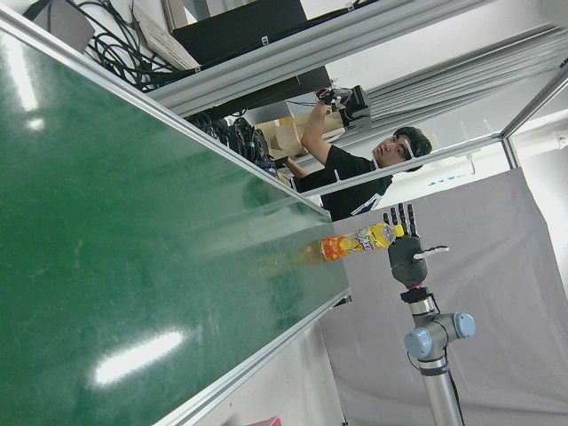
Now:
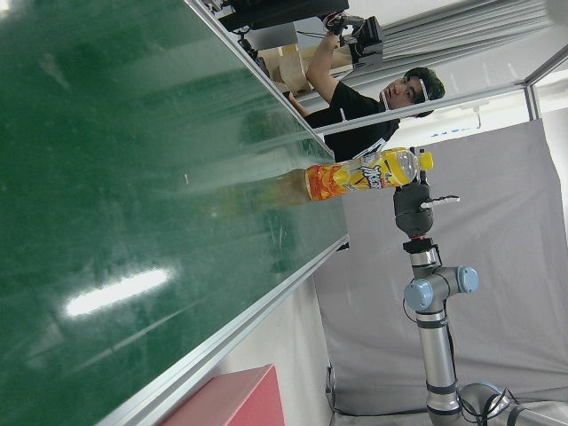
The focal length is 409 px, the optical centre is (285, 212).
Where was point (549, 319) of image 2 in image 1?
[556, 360]
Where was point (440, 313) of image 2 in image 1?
[441, 360]
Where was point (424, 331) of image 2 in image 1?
[428, 379]
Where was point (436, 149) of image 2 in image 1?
[425, 202]
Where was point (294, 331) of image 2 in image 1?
[303, 386]
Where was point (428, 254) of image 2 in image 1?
[425, 302]
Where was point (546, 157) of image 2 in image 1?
[530, 202]
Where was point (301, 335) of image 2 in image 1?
[310, 391]
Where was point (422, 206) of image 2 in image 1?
[414, 257]
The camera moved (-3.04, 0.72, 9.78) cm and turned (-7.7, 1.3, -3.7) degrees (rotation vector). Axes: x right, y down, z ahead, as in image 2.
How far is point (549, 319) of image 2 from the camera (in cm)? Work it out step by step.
In image 1: (556, 360)
Lens distortion: small
With the camera's turn undone = (556, 360) rotated by (7.7, -1.3, 3.7) degrees = (525, 315)
Parallax in x = 525 - 549 = -24 px
Pixels from centre = 525 - 285 = 240 px
Depth = (focal length * move right - pixels from centre * move ahead) / parallax = (409 * (-3.04) - 240 * 9.78) / (-24) = (-1243.36 - 2347.2) / (-24) = -3590.56 / (-24) = 149.6 cm
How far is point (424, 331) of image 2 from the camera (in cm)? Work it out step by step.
In image 1: (428, 379)
Lens distortion: small
With the camera's turn undone = (428, 379) rotated by (7.7, -1.3, 3.7) degrees = (403, 325)
Parallax in x = 403 - 424 = -21 px
Pixels from centre = 403 - 285 = 118 px
Depth = (focal length * move right - pixels from centre * move ahead) / parallax = (409 * (-3.04) - 118 * 9.78) / (-21) = (-1243.36 - 1154.04) / (-21) = -2397.4 / (-21) = 114.2 cm
